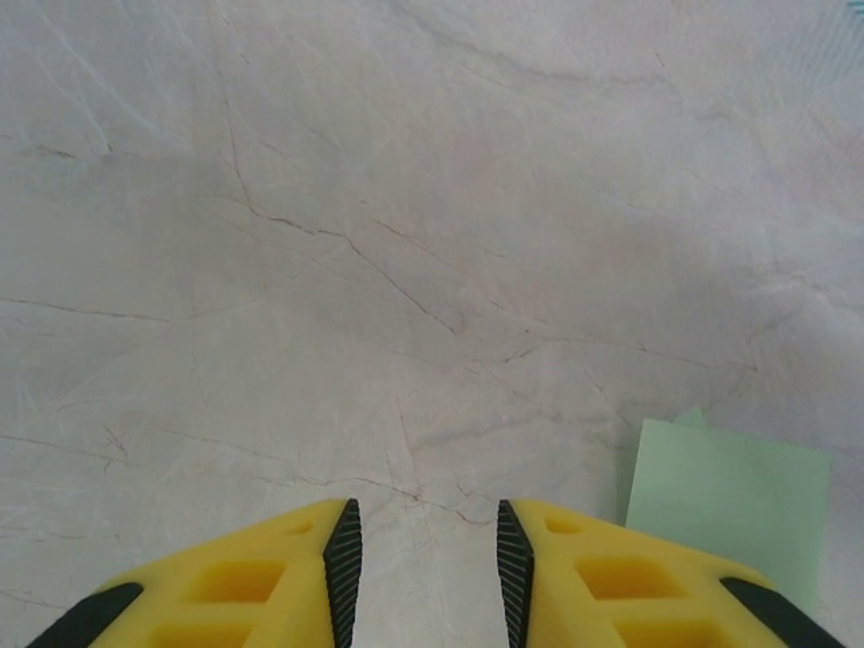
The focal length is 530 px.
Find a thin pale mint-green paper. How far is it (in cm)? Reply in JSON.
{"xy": [706, 475], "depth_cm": 26.3}
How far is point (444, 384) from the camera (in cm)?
21.4
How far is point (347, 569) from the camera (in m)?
0.083
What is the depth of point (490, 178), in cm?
24.7
